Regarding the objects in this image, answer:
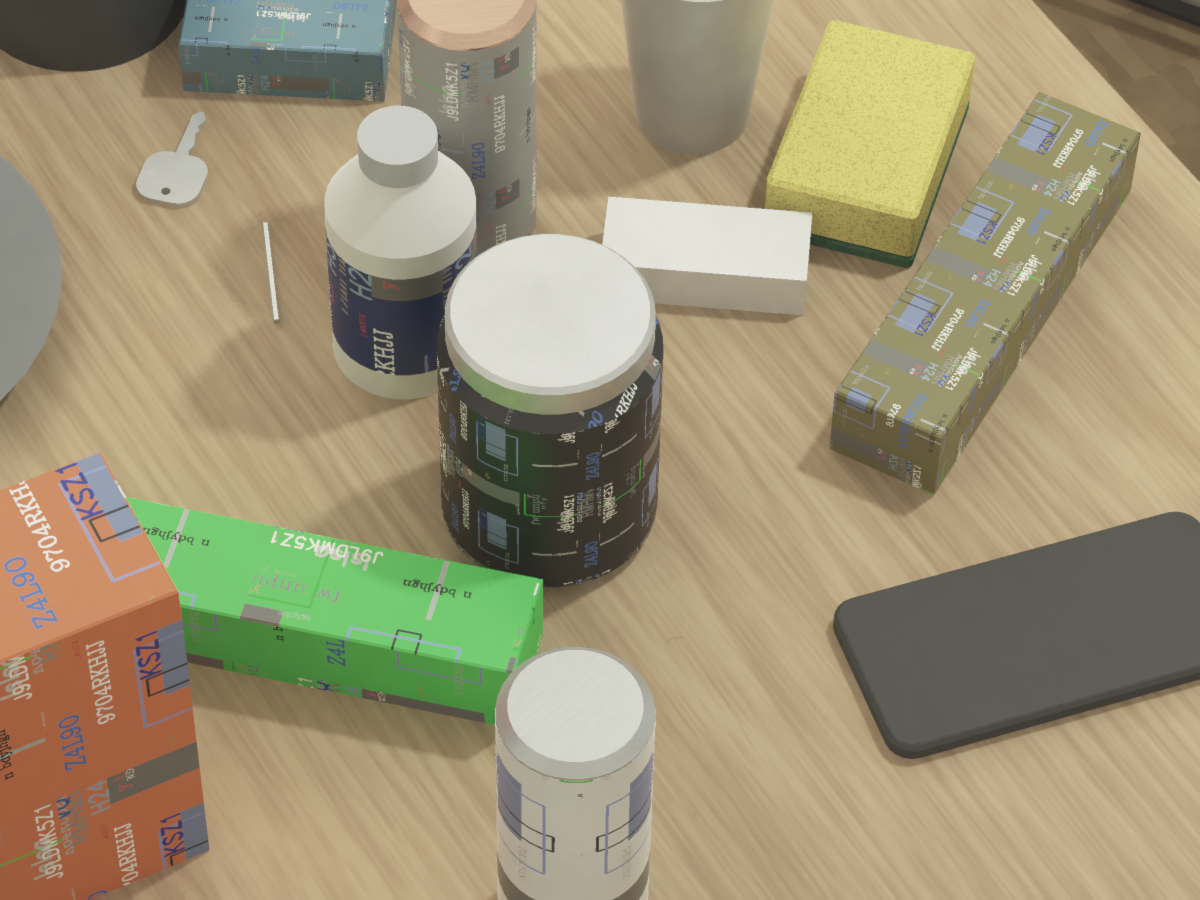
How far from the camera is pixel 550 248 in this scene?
1.46 meters

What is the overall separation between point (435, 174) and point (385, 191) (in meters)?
0.02

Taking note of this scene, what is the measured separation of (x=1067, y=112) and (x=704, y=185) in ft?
0.49

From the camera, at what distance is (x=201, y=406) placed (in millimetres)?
1560

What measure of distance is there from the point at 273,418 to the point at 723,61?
0.759ft

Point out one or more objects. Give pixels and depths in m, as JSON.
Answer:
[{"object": "key", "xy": [175, 172], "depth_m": 1.632}, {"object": "sponge", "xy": [872, 140], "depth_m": 1.607}]

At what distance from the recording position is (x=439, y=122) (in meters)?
1.54

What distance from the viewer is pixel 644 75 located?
5.301ft

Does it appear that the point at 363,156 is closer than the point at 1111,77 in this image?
Yes

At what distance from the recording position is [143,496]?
5.027 feet

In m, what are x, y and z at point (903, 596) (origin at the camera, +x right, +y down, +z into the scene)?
(0.114, 0.055, 1.497)

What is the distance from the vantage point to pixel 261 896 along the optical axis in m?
1.42

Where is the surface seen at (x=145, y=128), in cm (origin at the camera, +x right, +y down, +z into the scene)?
(-18.9, -13.3, 165.1)

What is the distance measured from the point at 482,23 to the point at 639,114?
0.15 meters

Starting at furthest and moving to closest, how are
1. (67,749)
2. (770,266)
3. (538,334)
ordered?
(770,266) → (538,334) → (67,749)

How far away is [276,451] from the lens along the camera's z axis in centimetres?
154.7

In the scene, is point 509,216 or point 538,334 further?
point 509,216

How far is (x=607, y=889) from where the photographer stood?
53.42 inches
